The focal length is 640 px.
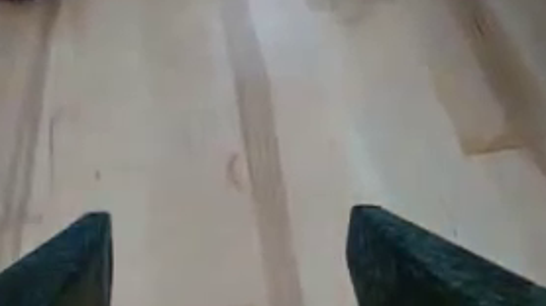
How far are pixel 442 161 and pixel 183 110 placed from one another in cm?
11.2

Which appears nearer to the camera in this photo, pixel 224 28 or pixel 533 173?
pixel 533 173

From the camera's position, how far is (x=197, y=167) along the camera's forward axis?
0.886ft

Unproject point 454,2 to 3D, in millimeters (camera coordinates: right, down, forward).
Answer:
(88, -75, 333)

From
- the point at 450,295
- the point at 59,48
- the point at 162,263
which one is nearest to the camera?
the point at 450,295

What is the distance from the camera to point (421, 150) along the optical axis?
276mm

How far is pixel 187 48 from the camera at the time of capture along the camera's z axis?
31.6cm

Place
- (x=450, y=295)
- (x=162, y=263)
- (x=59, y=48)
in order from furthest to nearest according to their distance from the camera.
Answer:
1. (x=59, y=48)
2. (x=162, y=263)
3. (x=450, y=295)

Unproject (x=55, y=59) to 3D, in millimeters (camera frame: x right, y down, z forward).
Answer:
(-111, -48, 312)

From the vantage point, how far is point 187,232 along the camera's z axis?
0.25 m

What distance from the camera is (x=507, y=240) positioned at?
250mm

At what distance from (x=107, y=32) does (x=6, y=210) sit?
0.372 ft

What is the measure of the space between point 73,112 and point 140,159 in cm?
4.5

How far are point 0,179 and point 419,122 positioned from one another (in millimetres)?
183

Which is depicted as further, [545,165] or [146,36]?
[146,36]

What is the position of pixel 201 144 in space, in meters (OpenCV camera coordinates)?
(-0.032, -0.004, 0.278)

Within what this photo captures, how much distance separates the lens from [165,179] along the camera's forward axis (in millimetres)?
266

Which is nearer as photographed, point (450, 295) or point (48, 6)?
point (450, 295)

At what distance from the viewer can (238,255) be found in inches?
9.62

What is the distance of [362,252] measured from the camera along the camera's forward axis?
0.10 m

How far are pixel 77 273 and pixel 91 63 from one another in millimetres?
249

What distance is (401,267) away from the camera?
0.09 m

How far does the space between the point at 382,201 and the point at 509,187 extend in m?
0.05
